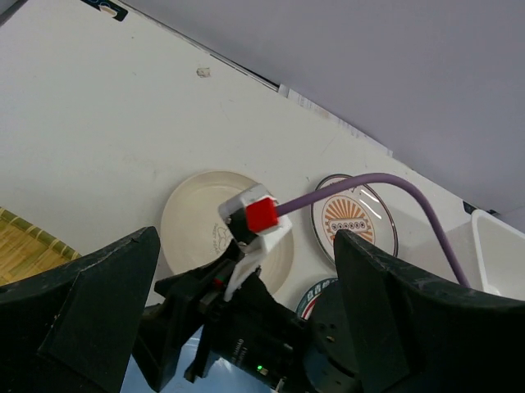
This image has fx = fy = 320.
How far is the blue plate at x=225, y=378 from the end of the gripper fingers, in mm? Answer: 303 millimetres
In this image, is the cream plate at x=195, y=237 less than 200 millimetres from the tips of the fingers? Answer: Nope
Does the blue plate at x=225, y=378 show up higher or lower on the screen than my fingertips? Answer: Lower
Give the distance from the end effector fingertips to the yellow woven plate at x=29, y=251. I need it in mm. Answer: 291 millimetres
